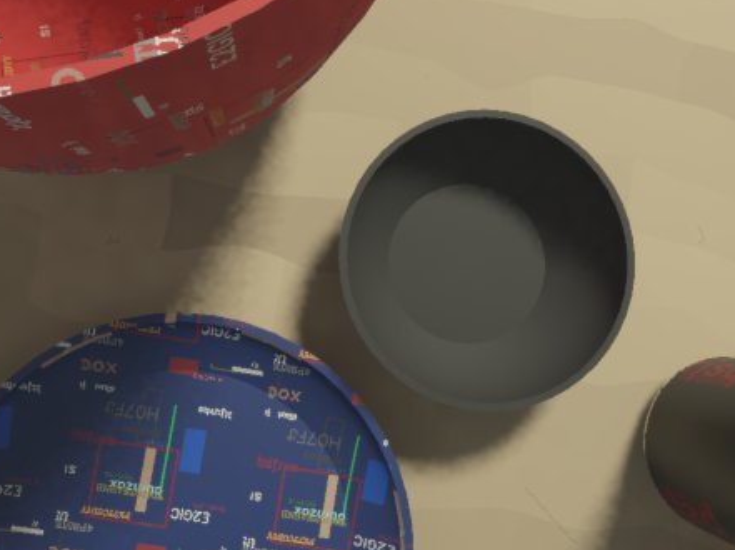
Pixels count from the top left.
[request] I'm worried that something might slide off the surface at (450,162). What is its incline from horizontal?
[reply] approximately 44 degrees
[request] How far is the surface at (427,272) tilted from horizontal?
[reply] approximately 0 degrees
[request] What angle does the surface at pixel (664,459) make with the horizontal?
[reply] approximately 90 degrees
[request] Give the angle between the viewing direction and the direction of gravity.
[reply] approximately 9 degrees
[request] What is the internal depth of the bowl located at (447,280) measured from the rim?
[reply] approximately 2.1 cm
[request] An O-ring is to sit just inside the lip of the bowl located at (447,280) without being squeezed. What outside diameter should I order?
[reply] approximately 7.8 cm
